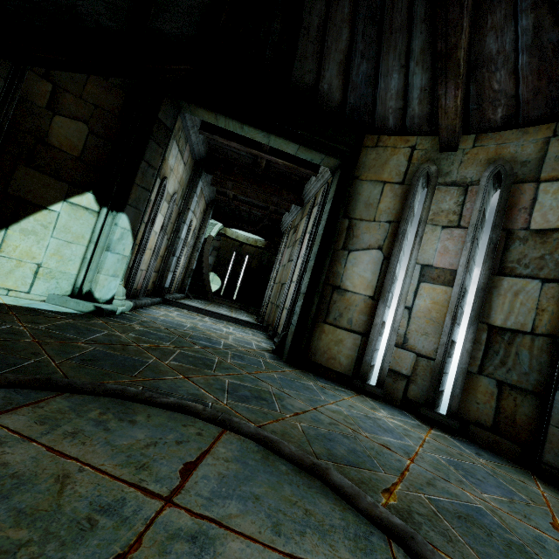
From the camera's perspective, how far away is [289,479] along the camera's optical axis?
1596 mm

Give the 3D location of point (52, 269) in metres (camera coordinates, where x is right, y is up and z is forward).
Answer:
(-3.19, 0.14, 3.93)

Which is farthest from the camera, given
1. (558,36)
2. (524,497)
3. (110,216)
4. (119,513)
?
(110,216)

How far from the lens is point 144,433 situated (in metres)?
1.62

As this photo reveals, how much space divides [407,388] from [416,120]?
155 inches

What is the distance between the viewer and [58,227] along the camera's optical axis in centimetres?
391

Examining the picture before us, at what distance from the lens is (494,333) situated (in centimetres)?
346

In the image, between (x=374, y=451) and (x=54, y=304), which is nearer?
(x=374, y=451)

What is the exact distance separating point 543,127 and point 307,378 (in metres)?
4.61

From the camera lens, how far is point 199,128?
245 inches

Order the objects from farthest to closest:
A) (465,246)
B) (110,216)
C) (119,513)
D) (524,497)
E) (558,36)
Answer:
(110,216) → (465,246) → (558,36) → (524,497) → (119,513)

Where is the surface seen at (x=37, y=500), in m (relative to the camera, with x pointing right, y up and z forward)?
(-0.89, -0.81, 1.03)

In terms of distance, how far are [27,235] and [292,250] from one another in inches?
226

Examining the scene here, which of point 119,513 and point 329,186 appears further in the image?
point 329,186

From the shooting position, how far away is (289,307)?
19.8ft

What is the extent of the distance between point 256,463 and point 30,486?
1.04 meters

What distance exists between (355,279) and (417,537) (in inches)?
134

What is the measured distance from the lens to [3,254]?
142 inches

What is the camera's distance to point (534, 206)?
3510 millimetres

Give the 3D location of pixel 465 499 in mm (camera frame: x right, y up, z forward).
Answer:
(1303, -1542, 1962)

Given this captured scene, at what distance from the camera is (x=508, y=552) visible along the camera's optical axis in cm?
153

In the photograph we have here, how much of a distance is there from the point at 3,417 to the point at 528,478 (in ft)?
13.9

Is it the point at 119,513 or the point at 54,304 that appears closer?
the point at 119,513
